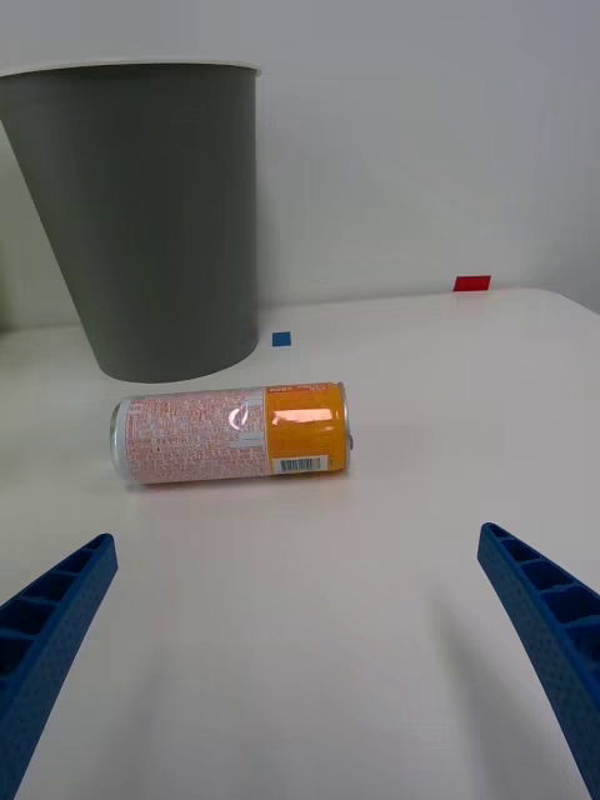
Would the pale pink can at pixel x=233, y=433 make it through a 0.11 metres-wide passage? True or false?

True.

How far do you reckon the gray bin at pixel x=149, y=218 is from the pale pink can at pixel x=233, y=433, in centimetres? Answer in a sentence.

The gray bin at pixel x=149, y=218 and the pale pink can at pixel x=233, y=433 are 18.2 centimetres apart.

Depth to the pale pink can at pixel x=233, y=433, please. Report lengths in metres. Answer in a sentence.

Along the camera's viewing axis, the pale pink can at pixel x=233, y=433 is 0.270 metres out.

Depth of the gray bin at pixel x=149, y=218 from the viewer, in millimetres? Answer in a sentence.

The gray bin at pixel x=149, y=218 appears at a camera distance of 349 millimetres.

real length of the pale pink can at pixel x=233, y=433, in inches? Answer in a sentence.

Measured end to end, the pale pink can at pixel x=233, y=433 is approximately 5.2 inches.

